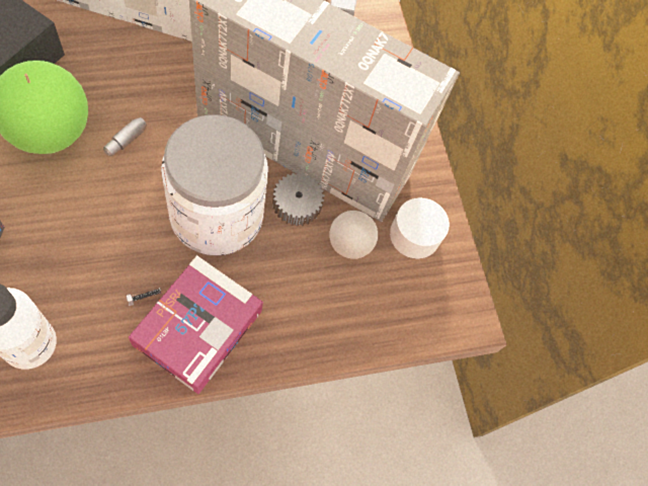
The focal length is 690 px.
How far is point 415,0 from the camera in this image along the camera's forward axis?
138.9cm

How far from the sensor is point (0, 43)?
25.19 inches

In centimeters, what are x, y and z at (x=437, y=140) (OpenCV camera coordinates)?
(11.7, -10.6, 71.7)

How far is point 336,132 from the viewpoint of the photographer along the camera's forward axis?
0.58 meters

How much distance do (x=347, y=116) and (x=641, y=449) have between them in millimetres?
1204

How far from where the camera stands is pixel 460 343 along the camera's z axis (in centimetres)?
63.0

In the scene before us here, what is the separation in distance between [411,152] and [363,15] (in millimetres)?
283

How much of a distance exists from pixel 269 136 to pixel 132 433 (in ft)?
2.90

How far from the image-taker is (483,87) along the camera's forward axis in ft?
3.77

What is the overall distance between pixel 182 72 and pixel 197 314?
273 millimetres

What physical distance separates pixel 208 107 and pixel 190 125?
109 millimetres

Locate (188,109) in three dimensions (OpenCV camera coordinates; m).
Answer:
(-0.136, -0.134, 0.694)

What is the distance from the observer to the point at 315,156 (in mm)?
635

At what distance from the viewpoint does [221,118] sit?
567mm

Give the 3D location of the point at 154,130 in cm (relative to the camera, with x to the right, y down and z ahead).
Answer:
(-16.7, -11.1, 68.0)

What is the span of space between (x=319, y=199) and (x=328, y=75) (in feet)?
0.49

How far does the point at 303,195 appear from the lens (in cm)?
65.0

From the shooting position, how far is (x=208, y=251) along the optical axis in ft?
2.04
